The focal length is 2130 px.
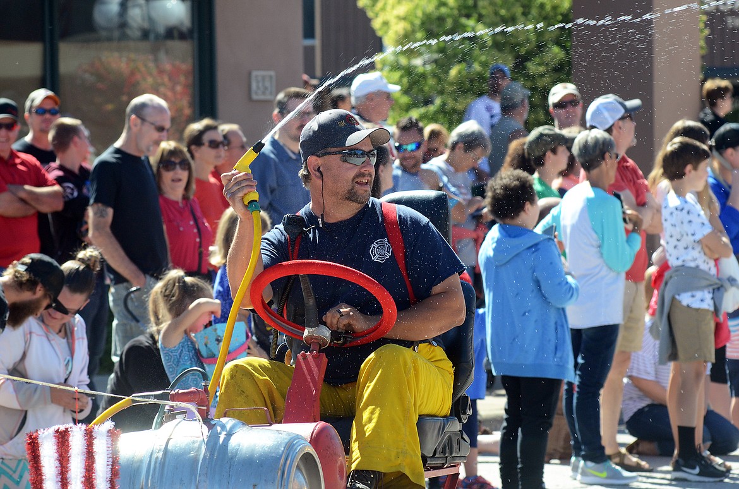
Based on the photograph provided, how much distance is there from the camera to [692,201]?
1348 cm

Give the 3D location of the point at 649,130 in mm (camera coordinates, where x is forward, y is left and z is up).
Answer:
(19109, -2514, 1023)

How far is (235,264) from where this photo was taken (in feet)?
27.2

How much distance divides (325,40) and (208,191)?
169 feet

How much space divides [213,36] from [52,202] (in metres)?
8.05

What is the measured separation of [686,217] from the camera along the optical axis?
13328 mm

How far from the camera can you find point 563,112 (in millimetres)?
16344

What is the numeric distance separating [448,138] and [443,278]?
31.2 ft

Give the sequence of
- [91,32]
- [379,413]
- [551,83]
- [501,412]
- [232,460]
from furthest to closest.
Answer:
1. [551,83]
2. [91,32]
3. [501,412]
4. [379,413]
5. [232,460]

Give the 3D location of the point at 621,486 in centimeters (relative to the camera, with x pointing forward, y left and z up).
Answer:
(1277, -151, -145)

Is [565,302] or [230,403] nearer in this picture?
[230,403]

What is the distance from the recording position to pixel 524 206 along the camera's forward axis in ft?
39.1

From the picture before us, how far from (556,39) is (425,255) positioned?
30157 mm

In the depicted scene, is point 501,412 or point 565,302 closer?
point 565,302

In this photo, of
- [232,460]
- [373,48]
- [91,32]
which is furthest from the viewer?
[373,48]

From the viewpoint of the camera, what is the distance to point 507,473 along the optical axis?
11.8 meters

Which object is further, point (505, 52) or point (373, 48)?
point (373, 48)

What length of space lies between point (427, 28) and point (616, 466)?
33145 millimetres

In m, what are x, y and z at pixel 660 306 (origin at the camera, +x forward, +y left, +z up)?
(13.47, -1.84, -0.39)

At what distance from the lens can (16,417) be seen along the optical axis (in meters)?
9.96

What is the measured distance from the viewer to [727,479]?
43.2 feet

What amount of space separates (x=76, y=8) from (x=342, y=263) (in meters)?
13.2

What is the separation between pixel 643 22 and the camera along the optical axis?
19500 millimetres
